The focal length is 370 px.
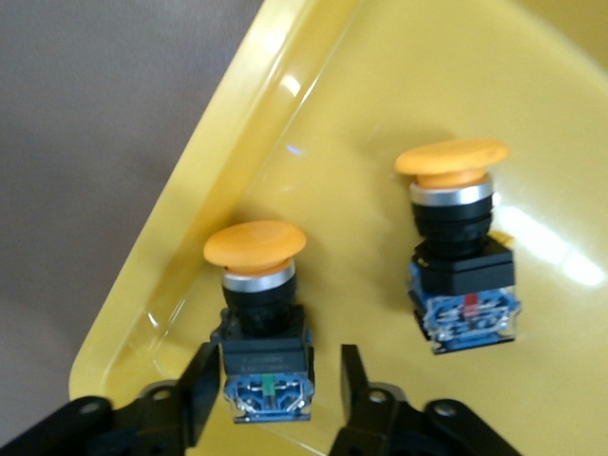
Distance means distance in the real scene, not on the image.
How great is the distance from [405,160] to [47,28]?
147mm

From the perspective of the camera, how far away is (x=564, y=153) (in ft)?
0.507

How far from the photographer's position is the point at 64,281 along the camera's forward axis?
0.553 feet

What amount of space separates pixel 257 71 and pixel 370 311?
4.49 inches

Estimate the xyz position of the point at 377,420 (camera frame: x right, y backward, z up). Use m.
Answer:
(0.020, -0.103, -0.054)

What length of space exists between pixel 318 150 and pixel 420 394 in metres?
0.131

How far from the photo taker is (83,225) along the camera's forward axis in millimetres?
162

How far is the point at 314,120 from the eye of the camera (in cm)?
15.0

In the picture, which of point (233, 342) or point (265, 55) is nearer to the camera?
point (265, 55)

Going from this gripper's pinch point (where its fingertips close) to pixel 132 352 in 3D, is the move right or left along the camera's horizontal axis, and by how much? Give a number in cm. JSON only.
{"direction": "left", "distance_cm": 6.4}

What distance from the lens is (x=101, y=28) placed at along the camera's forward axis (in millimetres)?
142

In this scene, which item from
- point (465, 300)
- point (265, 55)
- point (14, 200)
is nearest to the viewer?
point (265, 55)

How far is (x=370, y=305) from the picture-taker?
17.2 centimetres

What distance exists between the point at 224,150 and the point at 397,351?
12.4cm

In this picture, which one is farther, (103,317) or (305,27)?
(103,317)

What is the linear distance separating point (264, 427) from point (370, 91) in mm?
168

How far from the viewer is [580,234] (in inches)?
6.45

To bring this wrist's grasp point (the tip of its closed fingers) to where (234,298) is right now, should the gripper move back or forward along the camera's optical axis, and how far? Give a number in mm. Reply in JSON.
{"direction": "back", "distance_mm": 26}

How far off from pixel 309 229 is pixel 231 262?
43mm

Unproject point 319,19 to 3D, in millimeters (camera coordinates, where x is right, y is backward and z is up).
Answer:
(4, -123, 71)

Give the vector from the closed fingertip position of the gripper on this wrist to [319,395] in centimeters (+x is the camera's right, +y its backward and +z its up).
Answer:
(1.7, -2.0, -2.4)

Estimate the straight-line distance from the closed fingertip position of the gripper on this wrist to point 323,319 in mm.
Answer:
27

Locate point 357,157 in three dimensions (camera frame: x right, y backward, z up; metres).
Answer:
(0.022, -0.155, 0.030)

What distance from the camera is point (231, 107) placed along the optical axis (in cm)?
12.1

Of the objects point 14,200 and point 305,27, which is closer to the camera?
point 305,27

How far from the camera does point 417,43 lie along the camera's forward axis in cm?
14.3

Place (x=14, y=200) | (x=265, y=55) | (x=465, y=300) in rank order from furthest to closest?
(x=14, y=200)
(x=465, y=300)
(x=265, y=55)
